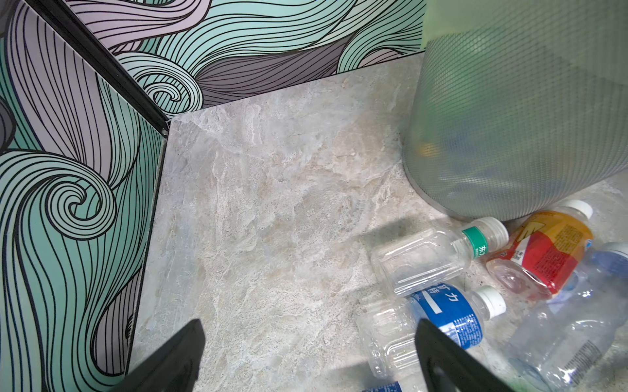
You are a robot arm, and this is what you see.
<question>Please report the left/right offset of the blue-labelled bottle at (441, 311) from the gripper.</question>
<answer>right by 13.9 centimetres</answer>
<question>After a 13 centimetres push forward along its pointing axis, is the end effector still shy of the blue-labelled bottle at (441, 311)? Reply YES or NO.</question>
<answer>NO</answer>
